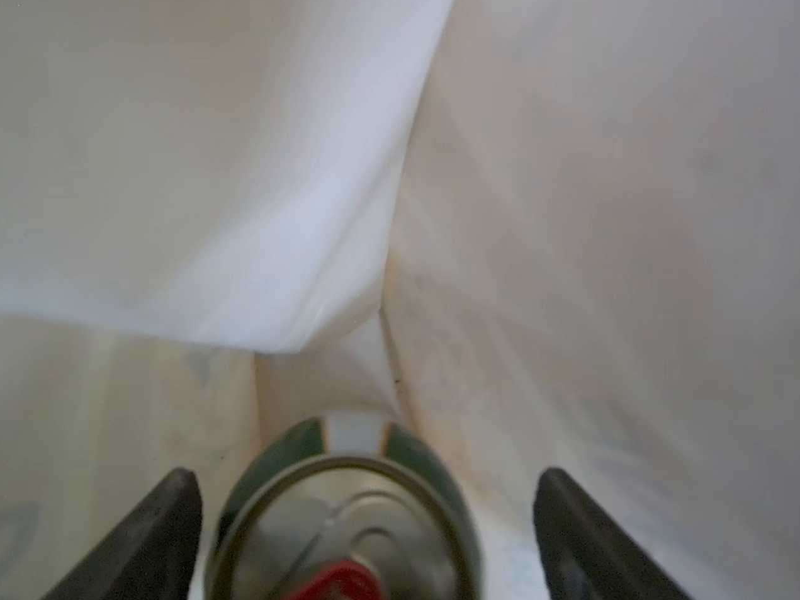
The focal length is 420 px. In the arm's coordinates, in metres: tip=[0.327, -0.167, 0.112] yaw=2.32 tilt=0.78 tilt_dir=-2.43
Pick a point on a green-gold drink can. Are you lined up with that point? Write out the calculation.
Green-gold drink can: at (342, 555)
Spot straight below the gripper: (366, 497)
Error right in the picture ~ -0.005 m
Error up in the picture ~ -0.009 m
Picture right, in the arm's axes = (cos(yaw), sin(yaw)) = (cos(2.32), sin(2.32)) = (-0.681, 0.732)
Picture up, in the arm's axes = (-sin(yaw), cos(yaw)) = (-0.732, -0.681)
Move = error right * picture right + error up * picture up = -0.005 * (-0.681, 0.732) + (-0.009) * (-0.732, -0.681) = (0.010, 0.002) m
Goal = tip + move = (0.327, -0.167) + (0.010, 0.002) = (0.337, -0.165) m
Distance to move = sqrt(0.010**2 + 0.002**2) = 0.010 m
Lined up (within 0.02 m)? 0.010 < 0.02, so yes
